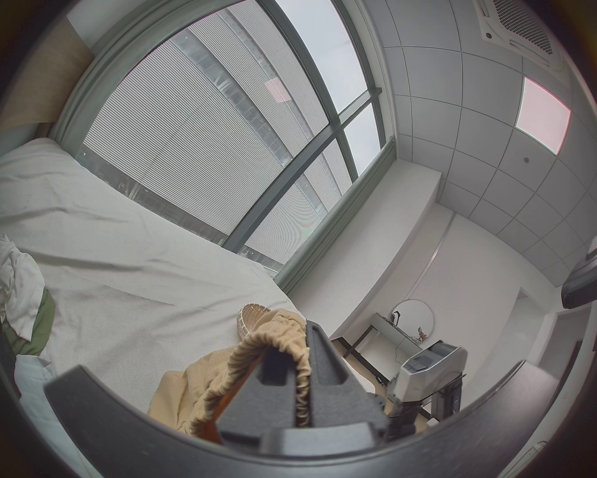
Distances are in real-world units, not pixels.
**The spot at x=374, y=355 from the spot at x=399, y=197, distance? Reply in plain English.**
distance from the spot at x=374, y=355 to the spot at x=399, y=197 is roughly 2.35 m

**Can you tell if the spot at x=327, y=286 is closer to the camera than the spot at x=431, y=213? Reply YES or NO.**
YES

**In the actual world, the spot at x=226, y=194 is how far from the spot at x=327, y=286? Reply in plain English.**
The distance of the spot at x=226, y=194 from the spot at x=327, y=286 is about 1.55 m.

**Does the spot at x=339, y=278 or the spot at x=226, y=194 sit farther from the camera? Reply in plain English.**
Between the spot at x=339, y=278 and the spot at x=226, y=194, the object deeper in the scene is the spot at x=339, y=278.

